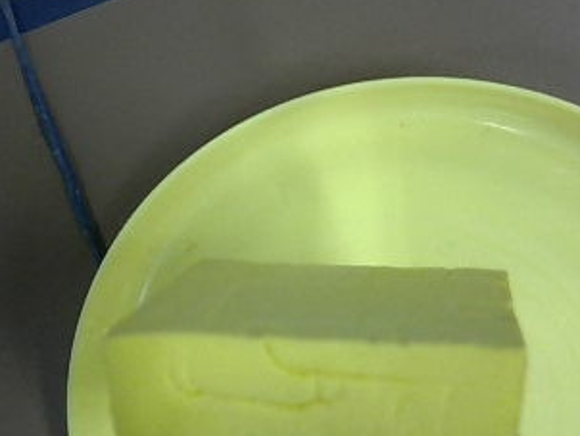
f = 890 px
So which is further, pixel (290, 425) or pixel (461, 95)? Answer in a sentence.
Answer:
My answer is pixel (461, 95).
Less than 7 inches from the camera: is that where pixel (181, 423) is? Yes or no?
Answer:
yes
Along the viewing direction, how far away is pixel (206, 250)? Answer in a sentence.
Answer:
It's about 9.9 inches away.
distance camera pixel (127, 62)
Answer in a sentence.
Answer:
Its depth is about 9.7 inches.
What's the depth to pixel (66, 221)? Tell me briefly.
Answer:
Depth: 10.2 inches.
